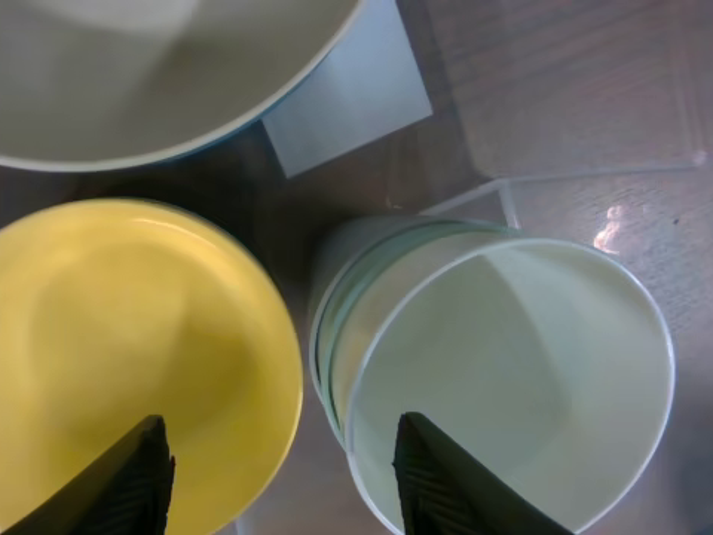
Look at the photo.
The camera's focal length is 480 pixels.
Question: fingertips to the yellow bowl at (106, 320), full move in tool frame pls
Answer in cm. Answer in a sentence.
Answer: Shift 6.6 centimeters left, 2.2 centimeters down and 7.8 centimeters forward.

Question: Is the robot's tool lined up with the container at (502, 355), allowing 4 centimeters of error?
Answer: no

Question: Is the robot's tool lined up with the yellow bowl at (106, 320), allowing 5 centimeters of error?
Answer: no

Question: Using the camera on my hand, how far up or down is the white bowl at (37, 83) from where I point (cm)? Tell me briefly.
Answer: 5.6 centimeters up in the tool frame.

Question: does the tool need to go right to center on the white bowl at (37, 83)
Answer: no

